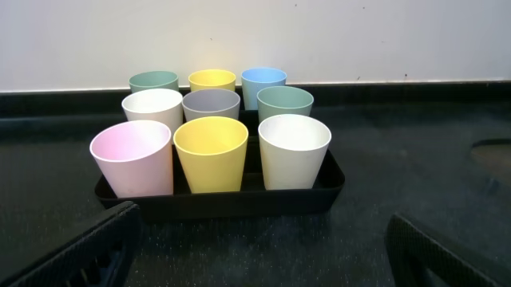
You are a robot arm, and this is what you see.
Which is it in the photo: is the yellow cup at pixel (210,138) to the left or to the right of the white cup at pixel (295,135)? Left.
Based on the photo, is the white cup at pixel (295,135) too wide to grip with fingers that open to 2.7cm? Yes.
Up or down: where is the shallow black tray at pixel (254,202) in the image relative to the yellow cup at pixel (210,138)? Down.
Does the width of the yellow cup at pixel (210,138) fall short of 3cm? No.
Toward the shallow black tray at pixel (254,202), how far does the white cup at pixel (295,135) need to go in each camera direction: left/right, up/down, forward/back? Left 4.8cm, down 6.9cm and back 3.2cm.
